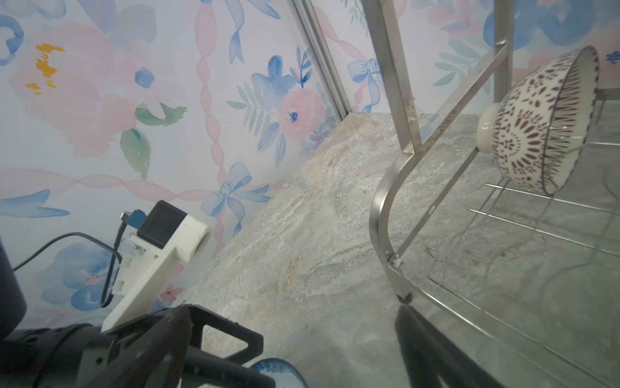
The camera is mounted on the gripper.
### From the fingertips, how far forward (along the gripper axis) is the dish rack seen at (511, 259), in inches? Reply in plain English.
Along the gripper's pointing direction, the dish rack seen at (511, 259) lies ahead of the fingertips by 4.5 inches.

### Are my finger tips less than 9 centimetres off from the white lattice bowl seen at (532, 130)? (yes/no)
No

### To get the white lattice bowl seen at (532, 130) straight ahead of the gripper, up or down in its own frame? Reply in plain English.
In the tool frame, the vertical direction toward the white lattice bowl seen at (532, 130) is up.

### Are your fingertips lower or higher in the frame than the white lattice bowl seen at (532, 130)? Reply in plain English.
The fingertips are lower in the frame.

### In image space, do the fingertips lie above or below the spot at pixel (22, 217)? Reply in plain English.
The fingertips appear below the spot at pixel (22, 217) in the image.

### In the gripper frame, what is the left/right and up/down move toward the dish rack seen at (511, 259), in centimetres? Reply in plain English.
The alignment correction needed for the dish rack seen at (511, 259) in the gripper's frame is 22.5 centimetres to the right and 7.1 centimetres down.

